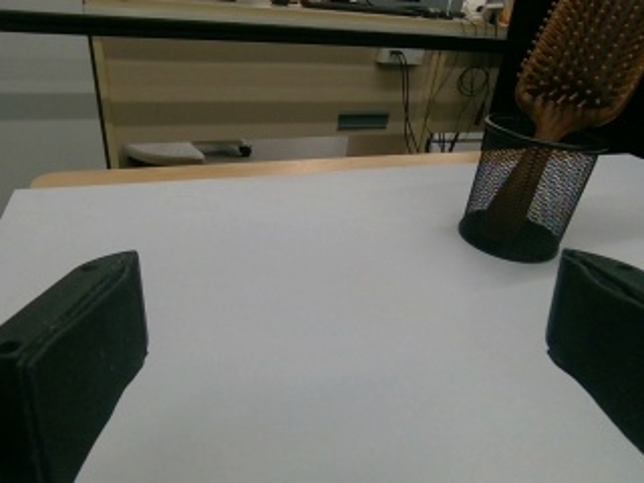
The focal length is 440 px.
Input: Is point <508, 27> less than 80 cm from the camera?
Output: No.
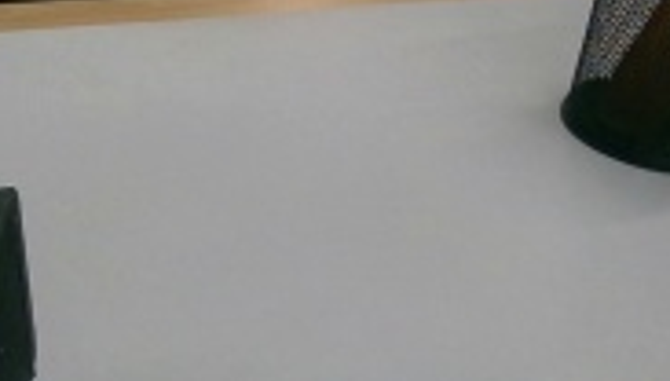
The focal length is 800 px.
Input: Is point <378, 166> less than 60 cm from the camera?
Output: Yes.
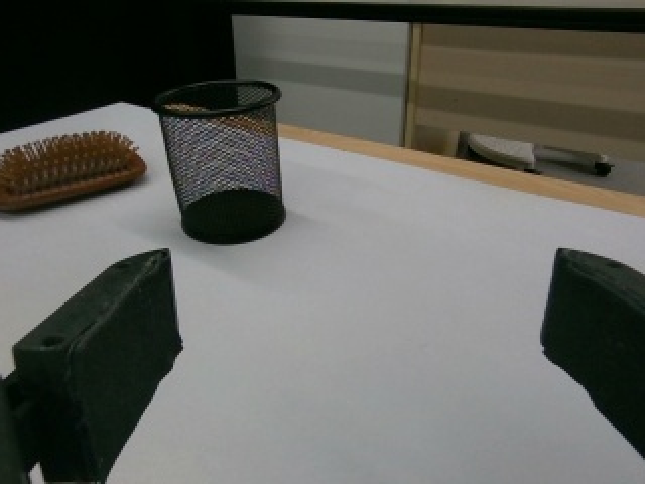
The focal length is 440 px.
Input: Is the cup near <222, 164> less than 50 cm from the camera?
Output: Yes.
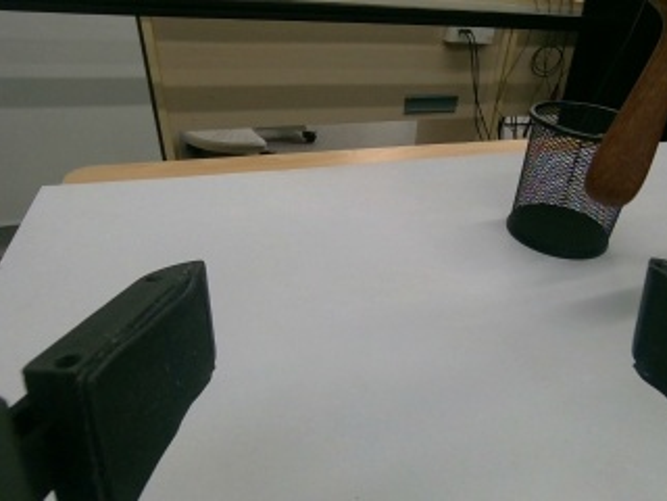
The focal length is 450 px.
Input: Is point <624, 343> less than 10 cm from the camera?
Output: No.
